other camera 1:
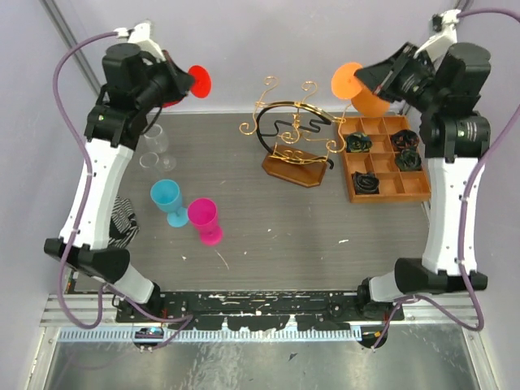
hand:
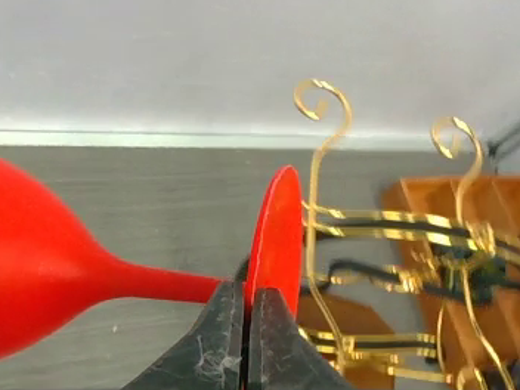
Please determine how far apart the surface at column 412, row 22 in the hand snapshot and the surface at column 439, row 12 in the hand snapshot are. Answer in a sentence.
It's about 2.9 cm.
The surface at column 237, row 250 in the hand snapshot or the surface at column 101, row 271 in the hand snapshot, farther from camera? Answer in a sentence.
That's the surface at column 237, row 250 in the hand snapshot.
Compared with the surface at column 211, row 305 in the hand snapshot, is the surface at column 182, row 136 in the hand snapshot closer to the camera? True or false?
false
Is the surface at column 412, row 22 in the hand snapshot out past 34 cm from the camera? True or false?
true
